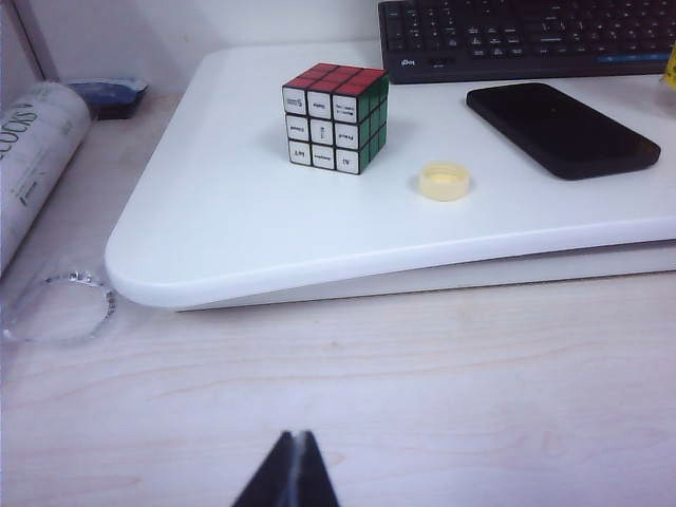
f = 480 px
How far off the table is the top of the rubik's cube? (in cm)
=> 11.7
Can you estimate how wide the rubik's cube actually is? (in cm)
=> 7.7
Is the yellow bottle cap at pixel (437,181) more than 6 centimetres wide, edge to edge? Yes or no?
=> no
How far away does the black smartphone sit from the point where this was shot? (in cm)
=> 36.1
